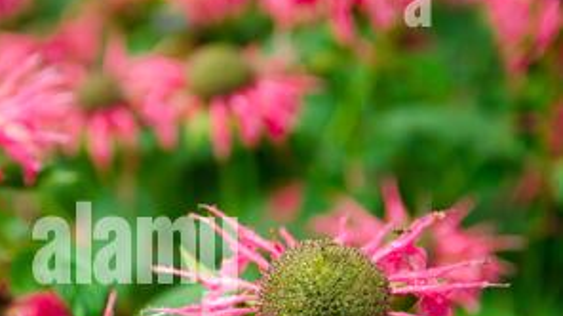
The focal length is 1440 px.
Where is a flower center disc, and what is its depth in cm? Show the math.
Location: (324, 301)
Endpoints: (261, 288), (387, 315)
Size in pixels = √((387 - 261)² + (315 - 288)²) = 129 px
Real size ≈ 2.1 cm
Depth = focal length · real size / size in pixels = 1440 · 2.1 / 129 = 23.4 cm
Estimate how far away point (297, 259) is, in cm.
24.1
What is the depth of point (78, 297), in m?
0.268
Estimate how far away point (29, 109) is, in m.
0.291
